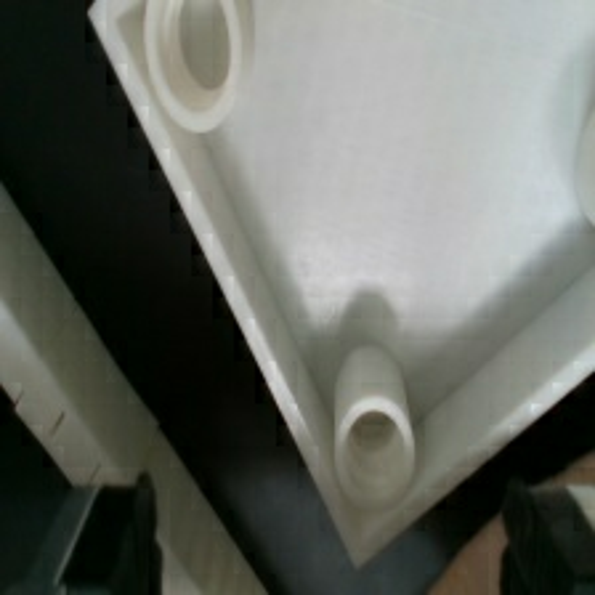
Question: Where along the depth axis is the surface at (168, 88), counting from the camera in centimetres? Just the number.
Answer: 14.6

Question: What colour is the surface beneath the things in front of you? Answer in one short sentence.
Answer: The surface is black or very dark.

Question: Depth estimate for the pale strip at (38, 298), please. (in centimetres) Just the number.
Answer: 18.2

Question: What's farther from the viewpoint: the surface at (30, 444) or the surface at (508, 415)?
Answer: surface at (30, 444)

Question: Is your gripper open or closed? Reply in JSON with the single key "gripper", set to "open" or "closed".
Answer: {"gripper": "open"}

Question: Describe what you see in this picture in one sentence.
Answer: A white panel with raised edges and hollow round posts near its corners lies over a dark surface, with a long pale strip to its left and dark gripper fingers at the bottom corners.

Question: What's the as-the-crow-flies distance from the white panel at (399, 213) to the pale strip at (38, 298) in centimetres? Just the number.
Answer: 15.6

